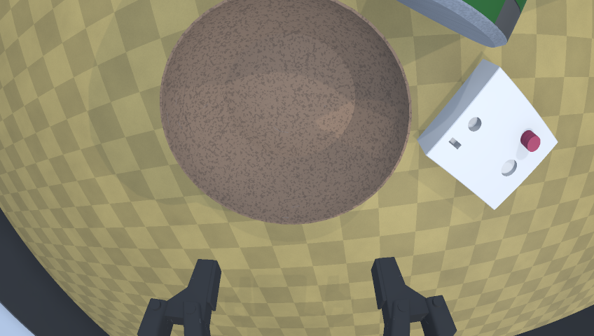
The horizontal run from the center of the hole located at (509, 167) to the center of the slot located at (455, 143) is 53 millimeters.
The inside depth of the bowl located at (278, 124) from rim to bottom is 41 millimeters.
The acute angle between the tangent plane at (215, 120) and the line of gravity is 42°.
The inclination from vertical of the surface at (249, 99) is 90°.
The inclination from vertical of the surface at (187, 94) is 30°.
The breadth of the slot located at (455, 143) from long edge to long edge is 4 millimeters.
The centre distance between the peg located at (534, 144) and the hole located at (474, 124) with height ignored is 47 millimeters.
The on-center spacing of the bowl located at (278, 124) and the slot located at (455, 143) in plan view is 107 millimeters.
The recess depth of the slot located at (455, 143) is 7 millimeters.
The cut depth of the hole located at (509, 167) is 4 millimeters.
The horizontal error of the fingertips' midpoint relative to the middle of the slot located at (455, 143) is 96 millimeters.
